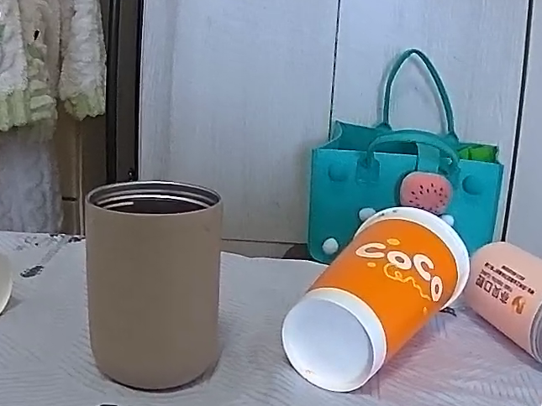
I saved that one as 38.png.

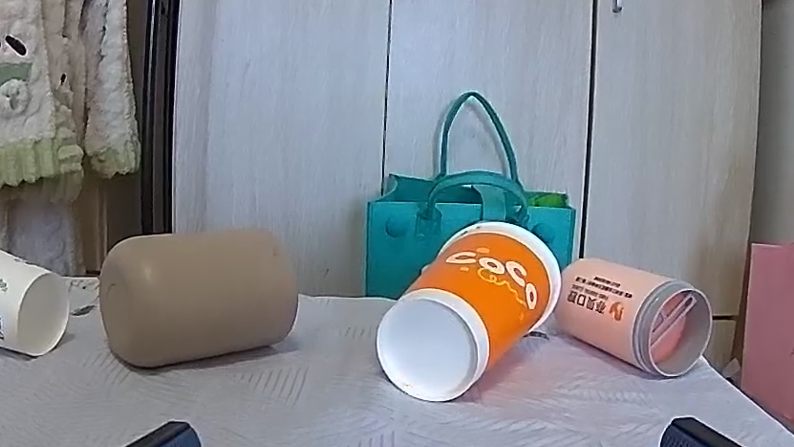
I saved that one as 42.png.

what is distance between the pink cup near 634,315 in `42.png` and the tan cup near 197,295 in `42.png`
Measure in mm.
256 millimetres.
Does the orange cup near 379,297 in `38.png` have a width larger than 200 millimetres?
No.
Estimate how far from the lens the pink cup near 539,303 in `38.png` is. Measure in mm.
385 millimetres.
